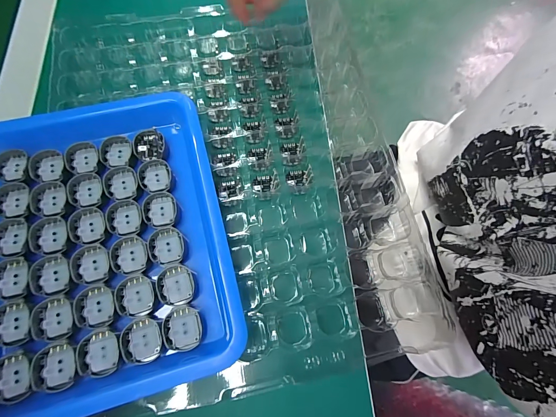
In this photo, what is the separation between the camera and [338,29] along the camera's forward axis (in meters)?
0.328

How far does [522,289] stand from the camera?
230 mm

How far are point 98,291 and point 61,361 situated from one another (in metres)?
0.046

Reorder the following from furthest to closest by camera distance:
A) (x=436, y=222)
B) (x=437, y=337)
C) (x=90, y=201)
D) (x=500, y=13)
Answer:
(x=500, y=13) > (x=436, y=222) > (x=437, y=337) > (x=90, y=201)

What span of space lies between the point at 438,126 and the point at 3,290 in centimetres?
50.7

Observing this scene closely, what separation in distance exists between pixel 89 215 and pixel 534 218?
37.0cm

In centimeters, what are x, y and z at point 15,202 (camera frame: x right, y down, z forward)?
(-20.0, -0.5, 21.8)

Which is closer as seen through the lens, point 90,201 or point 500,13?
point 90,201

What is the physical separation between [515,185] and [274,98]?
0.238 m

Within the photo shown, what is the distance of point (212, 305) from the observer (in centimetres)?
20.8

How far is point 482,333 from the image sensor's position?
255 mm

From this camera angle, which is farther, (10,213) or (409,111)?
(409,111)

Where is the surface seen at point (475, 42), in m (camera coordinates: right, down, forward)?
(0.883, -0.743, 1.278)

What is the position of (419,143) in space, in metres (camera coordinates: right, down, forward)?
(0.202, -0.093, 0.409)

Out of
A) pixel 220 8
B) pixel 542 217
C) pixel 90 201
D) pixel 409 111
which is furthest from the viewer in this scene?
pixel 409 111

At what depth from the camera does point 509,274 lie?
25.7 cm

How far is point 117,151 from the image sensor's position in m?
0.238

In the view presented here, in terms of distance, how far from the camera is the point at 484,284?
26.0cm

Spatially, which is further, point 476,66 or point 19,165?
point 476,66

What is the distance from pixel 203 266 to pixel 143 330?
0.057 m

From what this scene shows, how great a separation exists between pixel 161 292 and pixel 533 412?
27.8 cm

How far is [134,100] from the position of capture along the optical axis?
0.785 feet

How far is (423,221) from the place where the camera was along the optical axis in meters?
0.378
